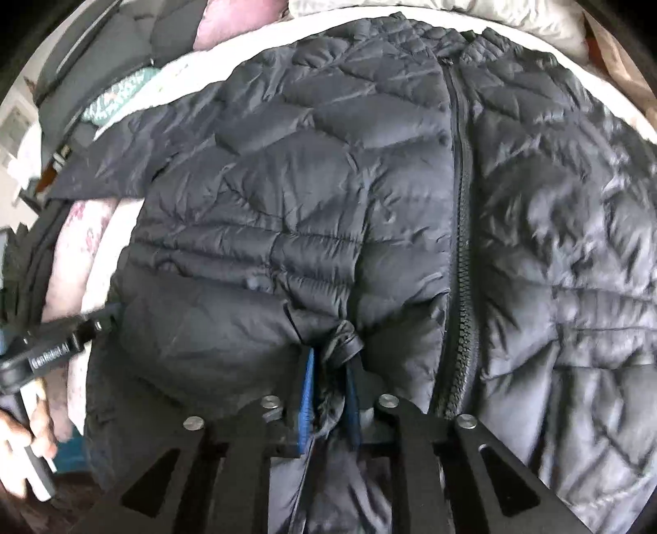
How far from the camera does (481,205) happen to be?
0.123 m

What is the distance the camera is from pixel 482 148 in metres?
0.128

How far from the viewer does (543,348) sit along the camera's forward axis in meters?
0.088

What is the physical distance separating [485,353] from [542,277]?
0.052 m

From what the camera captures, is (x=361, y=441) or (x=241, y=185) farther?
(x=241, y=185)

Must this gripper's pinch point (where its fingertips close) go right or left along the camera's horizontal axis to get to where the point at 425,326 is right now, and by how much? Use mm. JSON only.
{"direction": "right", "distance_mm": 41}

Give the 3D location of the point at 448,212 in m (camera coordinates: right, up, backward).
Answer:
(0.064, 0.041, -0.123)

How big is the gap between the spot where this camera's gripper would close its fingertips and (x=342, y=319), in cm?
2.4

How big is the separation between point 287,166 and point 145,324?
0.143 metres

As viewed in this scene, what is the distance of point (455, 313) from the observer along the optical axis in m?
0.109

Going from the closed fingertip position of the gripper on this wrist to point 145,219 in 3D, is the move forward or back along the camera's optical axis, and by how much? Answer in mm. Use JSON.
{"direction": "forward", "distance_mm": 51}

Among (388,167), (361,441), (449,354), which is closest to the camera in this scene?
(361,441)

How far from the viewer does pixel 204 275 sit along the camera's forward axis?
0.480 ft

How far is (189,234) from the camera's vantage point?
158mm

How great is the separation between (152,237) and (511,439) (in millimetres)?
270

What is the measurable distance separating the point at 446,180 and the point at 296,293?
107mm

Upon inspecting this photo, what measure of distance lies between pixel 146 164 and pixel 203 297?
22.4cm

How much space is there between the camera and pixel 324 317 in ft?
0.400

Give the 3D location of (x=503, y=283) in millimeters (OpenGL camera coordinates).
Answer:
(85, 2, -105)

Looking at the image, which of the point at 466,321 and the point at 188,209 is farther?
the point at 188,209

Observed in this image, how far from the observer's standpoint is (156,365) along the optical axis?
132mm

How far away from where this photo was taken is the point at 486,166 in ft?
0.411

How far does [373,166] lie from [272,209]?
0.066m

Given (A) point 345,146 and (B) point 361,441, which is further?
(A) point 345,146

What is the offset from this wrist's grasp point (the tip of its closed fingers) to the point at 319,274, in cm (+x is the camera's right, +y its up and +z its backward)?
(-0.6, 4.3, 0.0)

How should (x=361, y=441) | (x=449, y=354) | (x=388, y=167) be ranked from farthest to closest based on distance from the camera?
(x=388, y=167) > (x=449, y=354) > (x=361, y=441)

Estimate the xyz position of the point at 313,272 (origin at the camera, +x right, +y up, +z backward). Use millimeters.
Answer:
(-9, 8, -131)
